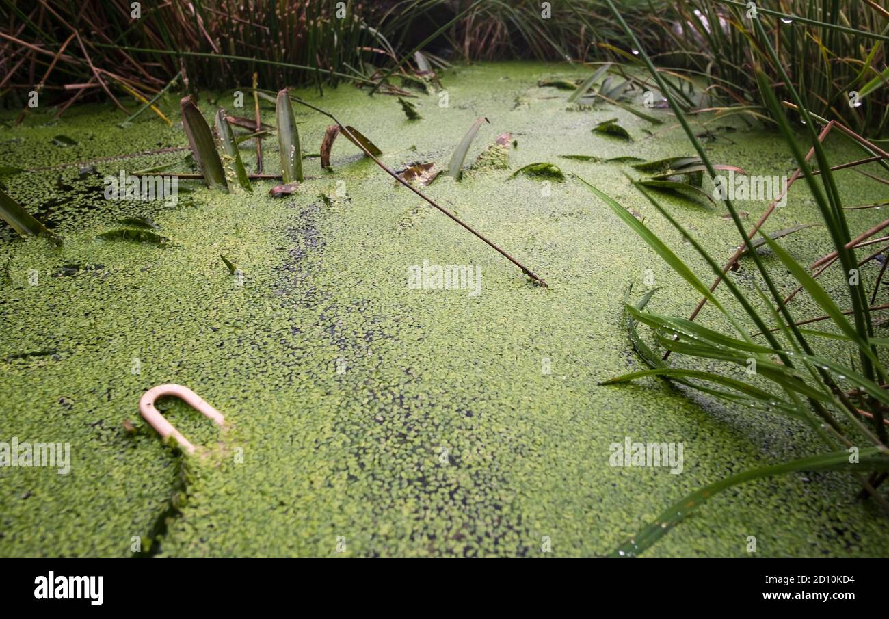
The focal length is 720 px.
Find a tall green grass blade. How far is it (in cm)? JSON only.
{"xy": [652, 242], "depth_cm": 61.0}
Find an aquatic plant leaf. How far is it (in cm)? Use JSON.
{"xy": [695, 375], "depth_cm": 63.8}
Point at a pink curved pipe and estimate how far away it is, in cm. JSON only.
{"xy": [166, 424], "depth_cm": 60.7}
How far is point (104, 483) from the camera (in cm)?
56.7
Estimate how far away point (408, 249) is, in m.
0.91
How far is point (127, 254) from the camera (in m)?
0.89
